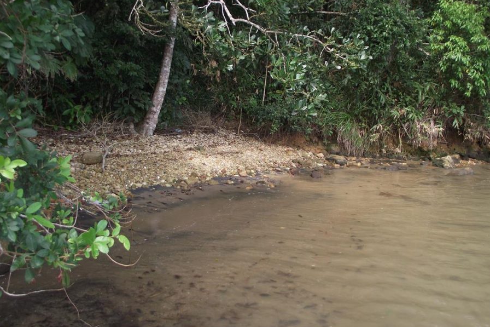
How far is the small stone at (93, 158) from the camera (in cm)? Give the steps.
Edges: (80, 158), (103, 157)
Physical span ≈ 36.5 cm
Apparent span = sqrt((103 - 80)^2 + (158 - 157)^2) = 23 px
Focal length ≈ 420 px
Depth = focal length * physical span / apparent span = 420 * 36.5 / 23 = 666.5 cm
